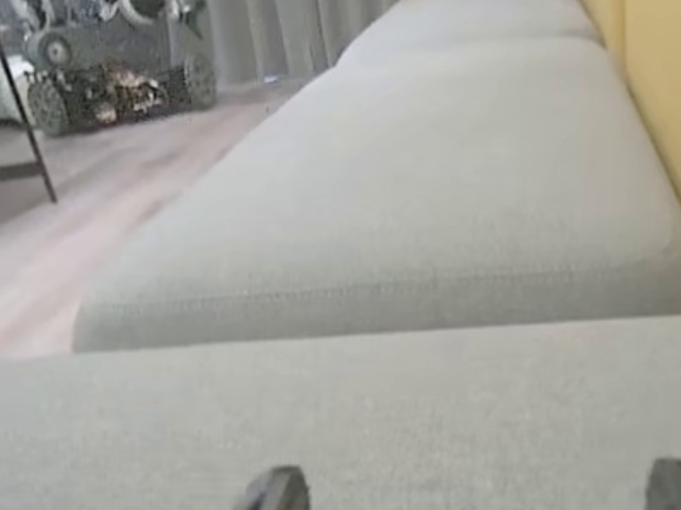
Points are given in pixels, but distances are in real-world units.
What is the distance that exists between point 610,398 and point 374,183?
0.490 meters

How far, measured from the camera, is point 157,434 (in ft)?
1.381

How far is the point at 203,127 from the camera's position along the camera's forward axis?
10.716 feet

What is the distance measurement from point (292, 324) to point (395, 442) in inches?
13.45

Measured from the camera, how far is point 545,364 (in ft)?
1.394

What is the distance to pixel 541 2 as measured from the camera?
2.228 metres

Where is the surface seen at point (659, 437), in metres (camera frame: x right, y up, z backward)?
(0.135, -0.075, -0.336)

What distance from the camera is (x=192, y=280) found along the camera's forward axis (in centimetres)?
74.8

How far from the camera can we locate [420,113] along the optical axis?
1086 millimetres

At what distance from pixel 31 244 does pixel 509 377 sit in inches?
77.38

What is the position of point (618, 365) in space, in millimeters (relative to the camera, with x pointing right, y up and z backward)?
(139, -54, -407)

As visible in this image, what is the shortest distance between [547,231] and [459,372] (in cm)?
30.7

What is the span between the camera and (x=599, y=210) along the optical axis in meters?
0.725

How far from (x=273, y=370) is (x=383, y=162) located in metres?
0.453

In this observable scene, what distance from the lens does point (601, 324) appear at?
0.482m

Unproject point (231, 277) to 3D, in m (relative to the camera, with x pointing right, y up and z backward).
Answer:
(-0.090, -0.021, -0.739)

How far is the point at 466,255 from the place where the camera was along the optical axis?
69.1 cm

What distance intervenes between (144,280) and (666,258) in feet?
1.460
